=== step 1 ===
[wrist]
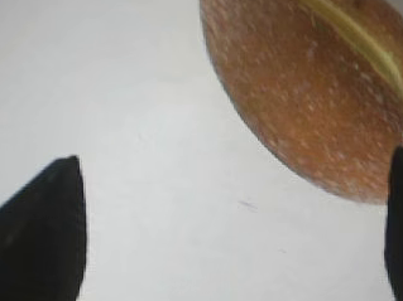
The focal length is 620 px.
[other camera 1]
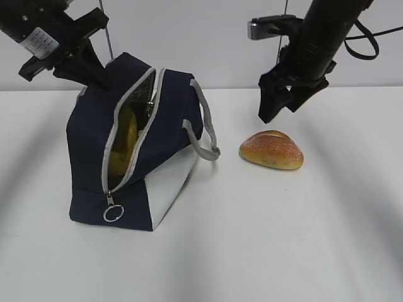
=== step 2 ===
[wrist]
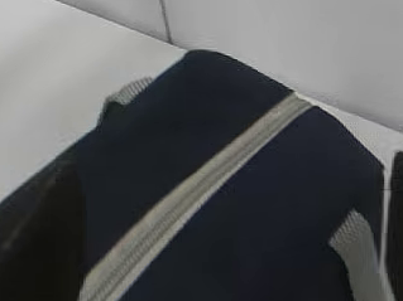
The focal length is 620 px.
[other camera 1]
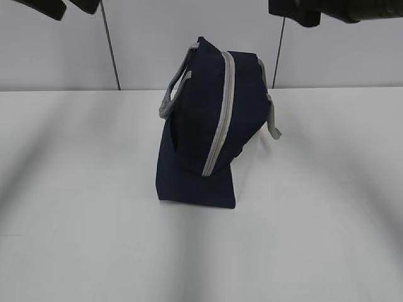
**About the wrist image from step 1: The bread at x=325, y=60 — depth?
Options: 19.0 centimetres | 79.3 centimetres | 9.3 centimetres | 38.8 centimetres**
19.0 centimetres

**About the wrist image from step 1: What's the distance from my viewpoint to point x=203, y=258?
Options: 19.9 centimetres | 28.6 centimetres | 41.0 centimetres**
28.6 centimetres

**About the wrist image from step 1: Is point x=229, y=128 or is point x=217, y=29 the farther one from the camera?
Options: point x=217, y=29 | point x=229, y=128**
point x=229, y=128

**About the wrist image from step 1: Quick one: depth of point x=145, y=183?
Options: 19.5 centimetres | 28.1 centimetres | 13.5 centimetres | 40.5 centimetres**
28.1 centimetres

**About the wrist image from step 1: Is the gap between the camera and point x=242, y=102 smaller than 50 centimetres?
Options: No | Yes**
Yes

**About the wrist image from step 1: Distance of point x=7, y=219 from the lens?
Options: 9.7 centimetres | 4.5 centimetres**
9.7 centimetres

